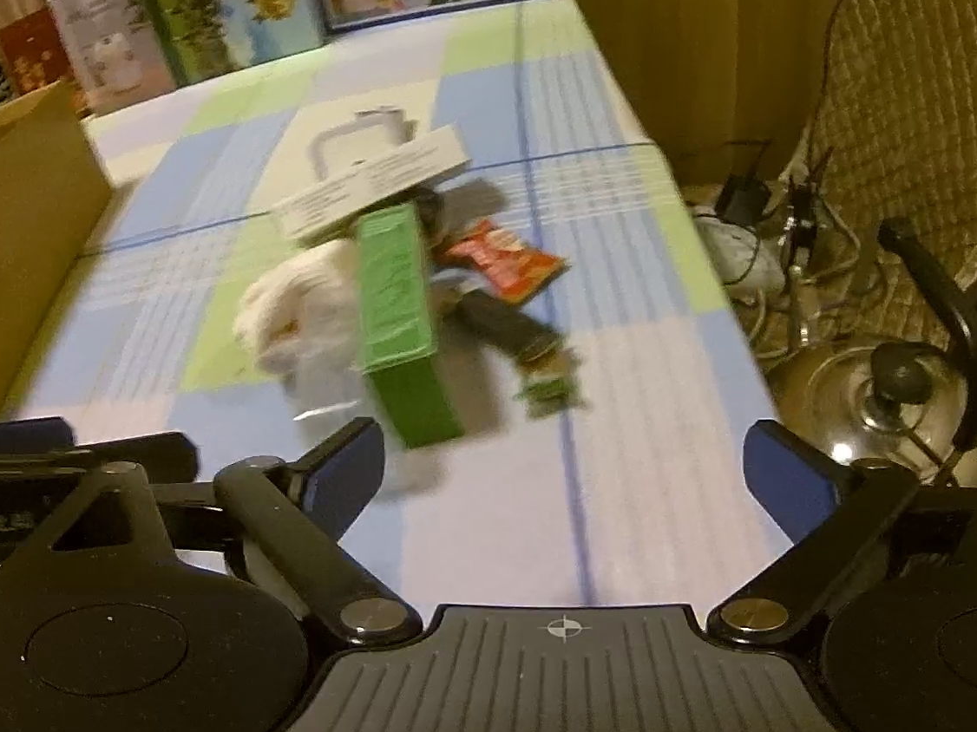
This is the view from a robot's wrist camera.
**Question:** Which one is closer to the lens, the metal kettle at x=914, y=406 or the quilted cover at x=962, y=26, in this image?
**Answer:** The metal kettle sits closer.

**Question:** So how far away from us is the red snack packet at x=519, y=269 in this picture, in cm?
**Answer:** About 36.5 cm.

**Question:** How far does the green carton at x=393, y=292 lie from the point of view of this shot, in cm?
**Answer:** Somewhere near 28.6 cm.

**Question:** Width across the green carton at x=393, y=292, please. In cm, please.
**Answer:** Somewhere near 3.3 cm.

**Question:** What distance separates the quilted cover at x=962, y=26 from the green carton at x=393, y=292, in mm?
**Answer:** 652 mm

